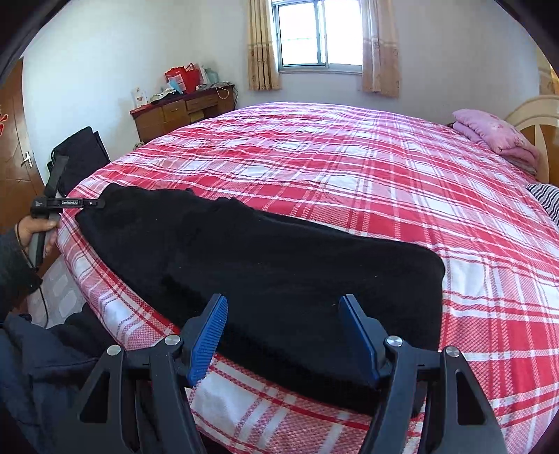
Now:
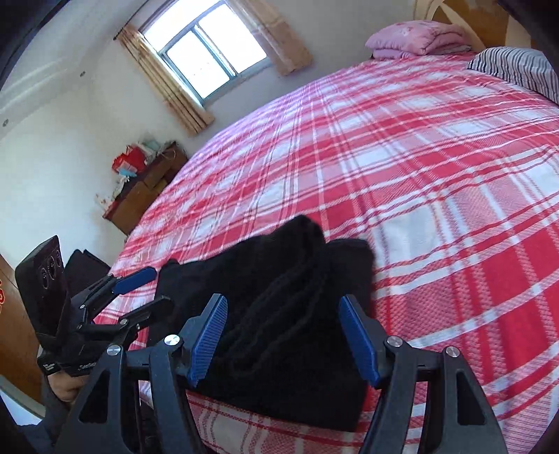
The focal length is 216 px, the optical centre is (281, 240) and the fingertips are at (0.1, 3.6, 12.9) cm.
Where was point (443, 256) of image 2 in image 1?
[485, 304]
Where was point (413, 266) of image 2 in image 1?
[465, 301]
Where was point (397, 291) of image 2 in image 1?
[453, 313]
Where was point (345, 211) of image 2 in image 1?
[417, 234]
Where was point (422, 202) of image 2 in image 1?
[479, 261]
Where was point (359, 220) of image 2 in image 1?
[430, 246]
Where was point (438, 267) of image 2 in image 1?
[481, 309]
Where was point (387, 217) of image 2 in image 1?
[454, 256]
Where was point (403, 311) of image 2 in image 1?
[455, 329]
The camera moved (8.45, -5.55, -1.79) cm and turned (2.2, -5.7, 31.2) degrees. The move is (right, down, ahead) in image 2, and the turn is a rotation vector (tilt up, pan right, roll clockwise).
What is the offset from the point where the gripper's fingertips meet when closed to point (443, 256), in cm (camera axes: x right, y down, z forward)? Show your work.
In image 1: (485, 304)
Lens distortion: too large to triangulate
Depth by eye ≈ 11.7 cm
Right of the camera ≈ 11.2 cm
Down from the camera ≈ 1.1 cm
Offset = (right, down, depth) - fingertips = (11.2, 1.1, 11.7) - (0.1, 3.6, 12.9) = (11.1, -2.5, -1.2) cm
Between the fingers? no
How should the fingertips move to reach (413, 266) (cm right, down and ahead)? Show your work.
In image 1: (465, 301)
Lens distortion: too large to triangulate
Depth by eye ≈ 12.9 cm
Right of the camera ≈ 9.2 cm
Down from the camera ≈ 1.8 cm
Offset = (right, down, depth) - fingertips = (9.2, 1.8, 12.9) - (0.1, 3.6, 12.9) = (9.1, -1.8, 0.0) cm
Between the fingers? no
